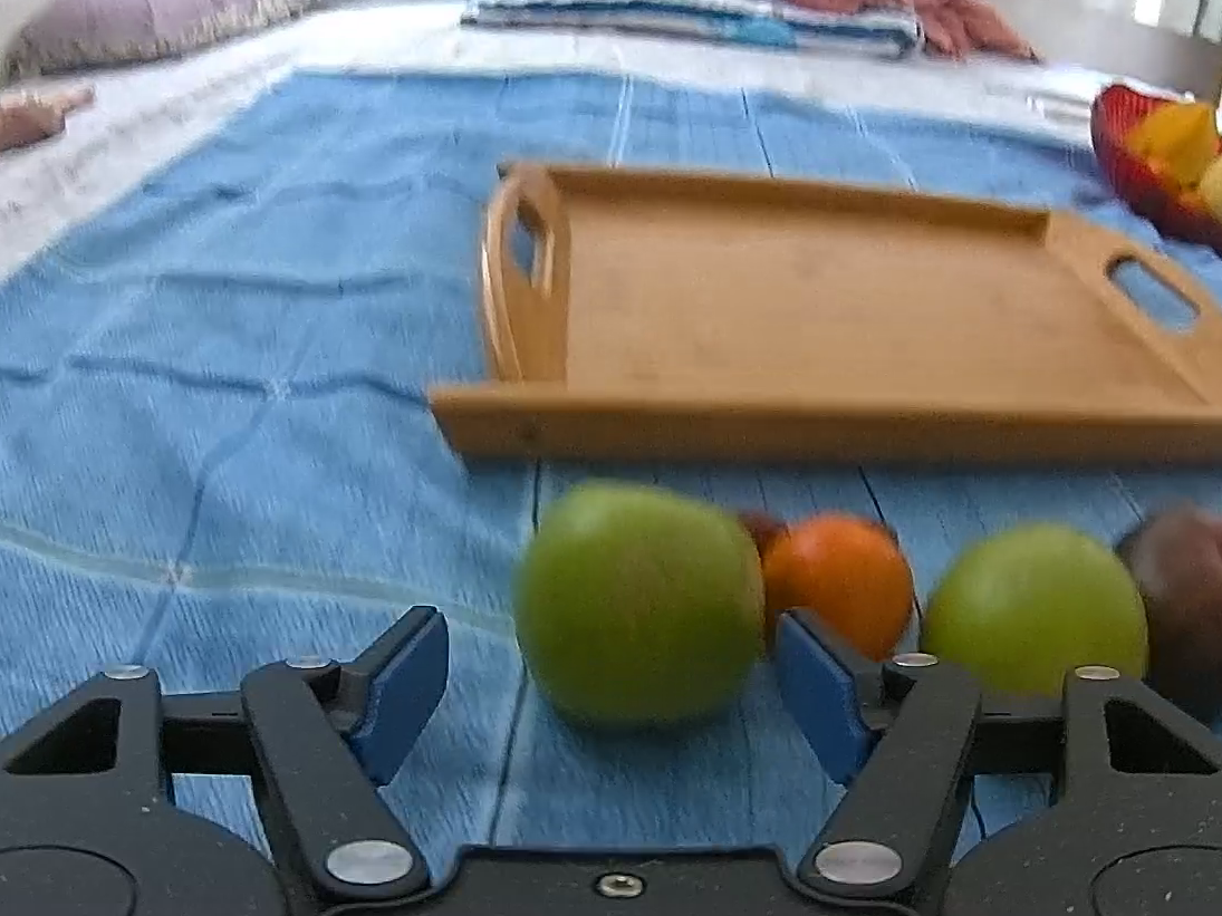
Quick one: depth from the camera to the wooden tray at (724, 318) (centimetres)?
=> I'd say 34.9 cm.
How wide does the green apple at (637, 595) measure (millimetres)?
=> I'd put it at 53 mm.
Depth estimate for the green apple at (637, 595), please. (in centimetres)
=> The camera is 16.3 cm from the green apple at (637, 595).
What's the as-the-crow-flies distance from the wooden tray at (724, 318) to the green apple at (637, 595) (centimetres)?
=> They're about 20.6 cm apart.
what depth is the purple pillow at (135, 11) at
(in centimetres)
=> I'd say 101.1 cm.
